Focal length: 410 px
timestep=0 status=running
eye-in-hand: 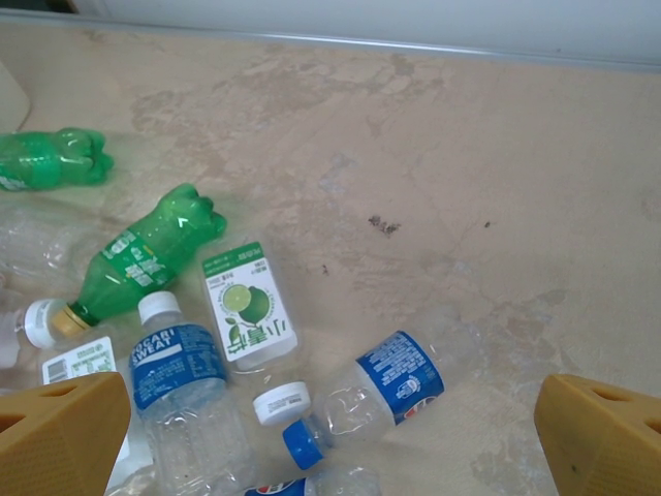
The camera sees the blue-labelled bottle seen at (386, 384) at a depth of 27.1 centimetres.
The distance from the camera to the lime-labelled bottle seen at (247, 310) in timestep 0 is 32.0 centimetres.
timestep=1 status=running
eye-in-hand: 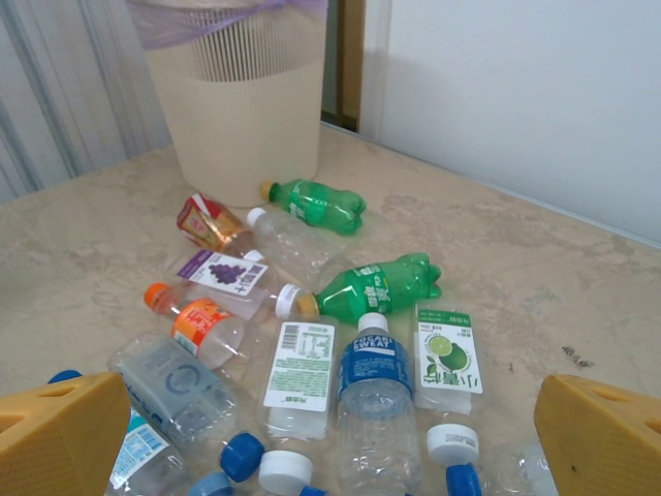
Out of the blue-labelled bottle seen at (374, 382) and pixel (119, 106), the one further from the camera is pixel (119, 106).
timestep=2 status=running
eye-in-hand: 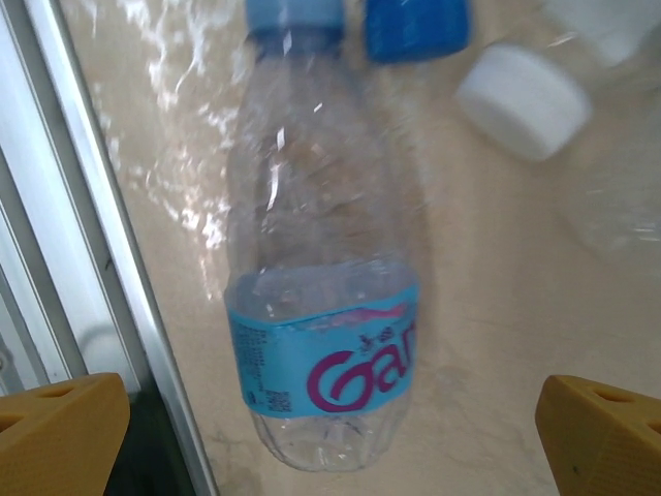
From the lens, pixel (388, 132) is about 16.0 centimetres away.
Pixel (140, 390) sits 19.1 centimetres from the camera.
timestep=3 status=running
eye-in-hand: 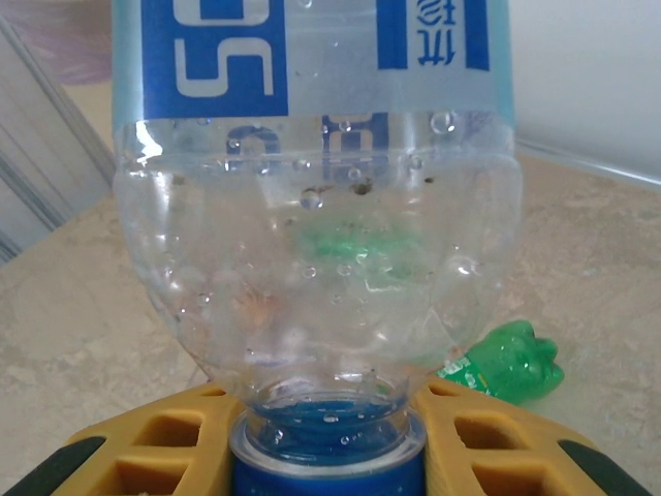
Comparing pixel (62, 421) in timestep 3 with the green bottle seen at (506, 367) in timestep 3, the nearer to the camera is the green bottle seen at (506, 367) in timestep 3.
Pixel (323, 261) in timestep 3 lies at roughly 7.3 centimetres from the camera.
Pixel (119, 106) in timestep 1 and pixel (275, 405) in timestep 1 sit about 71.8 centimetres from each other.
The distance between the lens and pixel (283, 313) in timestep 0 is 31.6 centimetres.
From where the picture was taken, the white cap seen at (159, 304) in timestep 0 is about 32.2 centimetres away.
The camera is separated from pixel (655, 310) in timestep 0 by 34.0 centimetres.
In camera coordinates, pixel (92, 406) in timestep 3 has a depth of 40.1 centimetres.
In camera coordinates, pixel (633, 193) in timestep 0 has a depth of 39.9 centimetres.
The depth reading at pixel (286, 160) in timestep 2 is 15.8 centimetres.
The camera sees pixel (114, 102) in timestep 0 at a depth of 52.0 centimetres.
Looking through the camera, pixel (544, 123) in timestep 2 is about 12.2 centimetres away.
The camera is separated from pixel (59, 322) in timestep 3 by 47.7 centimetres.
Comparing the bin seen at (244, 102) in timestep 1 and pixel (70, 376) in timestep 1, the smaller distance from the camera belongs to pixel (70, 376) in timestep 1.
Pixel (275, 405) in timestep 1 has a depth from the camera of 33.6 centimetres.
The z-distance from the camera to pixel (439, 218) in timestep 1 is 62.6 centimetres.
